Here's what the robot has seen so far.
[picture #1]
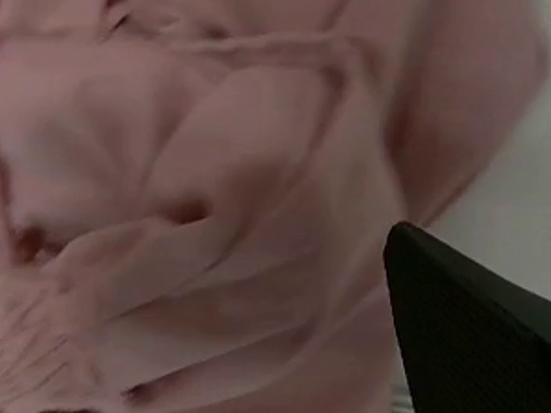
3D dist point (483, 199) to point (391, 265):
14.6 cm
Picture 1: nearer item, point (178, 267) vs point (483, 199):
point (178, 267)
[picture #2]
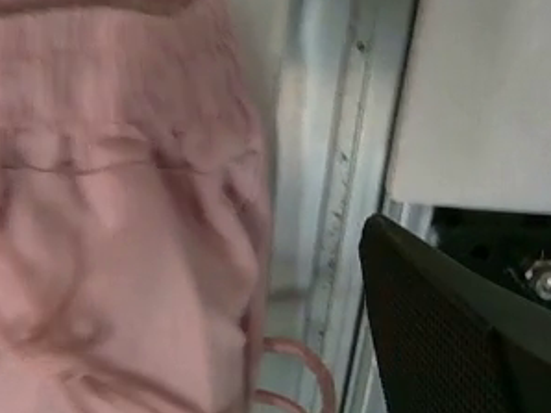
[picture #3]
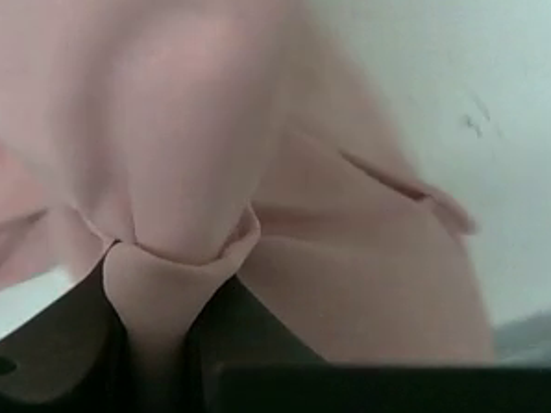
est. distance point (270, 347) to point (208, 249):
4.0 cm
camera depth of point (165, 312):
10.3 cm
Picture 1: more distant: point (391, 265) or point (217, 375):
point (217, 375)
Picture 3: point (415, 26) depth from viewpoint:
41.0 cm
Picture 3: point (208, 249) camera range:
12.1 cm
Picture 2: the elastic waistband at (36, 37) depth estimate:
20.4 cm
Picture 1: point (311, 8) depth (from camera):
23.1 cm
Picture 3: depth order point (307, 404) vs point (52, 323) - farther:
point (52, 323)
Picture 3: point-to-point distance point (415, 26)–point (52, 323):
35.8 cm
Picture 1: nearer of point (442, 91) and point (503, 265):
point (442, 91)
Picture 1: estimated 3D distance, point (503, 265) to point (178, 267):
15.0 cm
